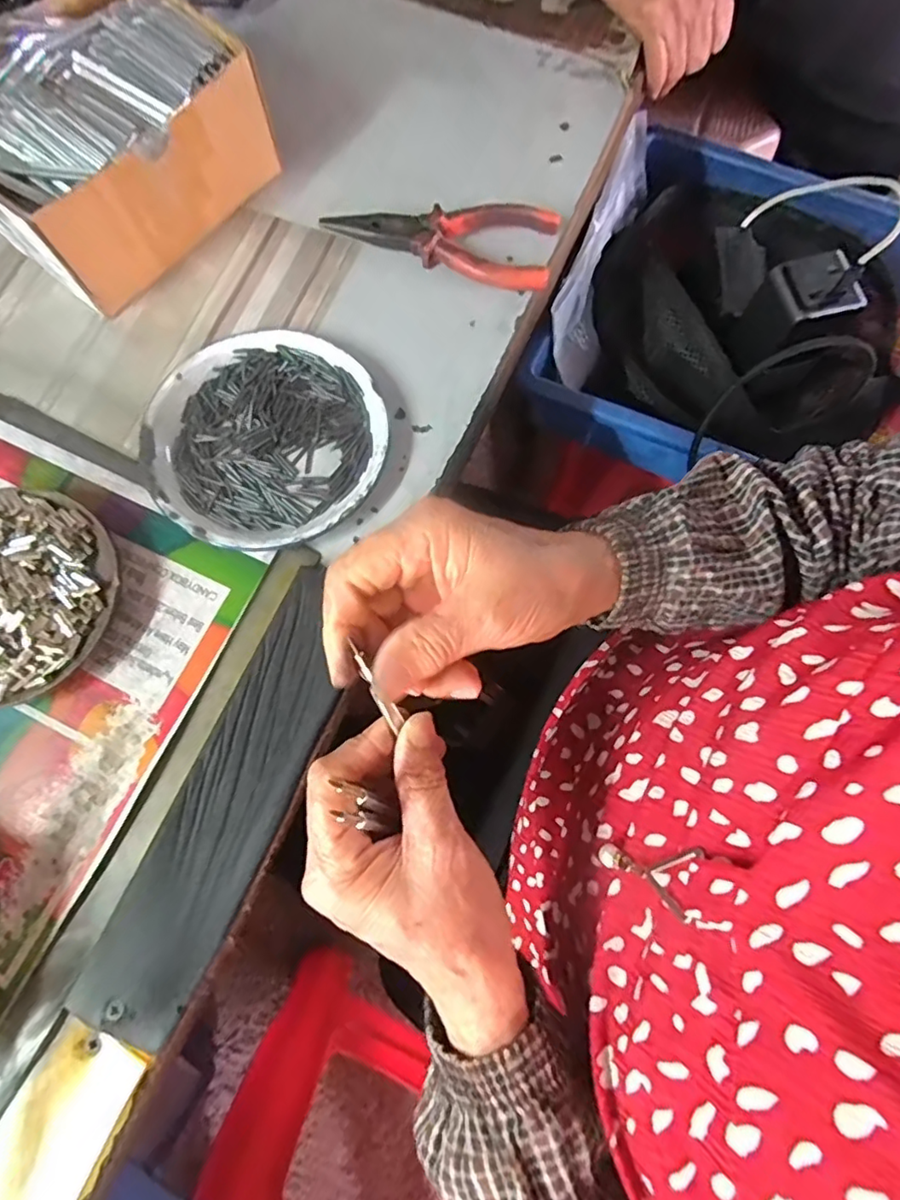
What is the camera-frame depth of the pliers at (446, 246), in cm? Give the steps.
Opposite edges: (319, 222), (550, 273)
Actual span across the line of sight ≈ 14.9 cm
Apparent span = √((550 - 319)² + (273 - 222)²) = 237 px
Focal length ≈ 580 px
Distance = focal length × actual span / apparent span = 580 × 14.9 / 237 = 36.5 cm
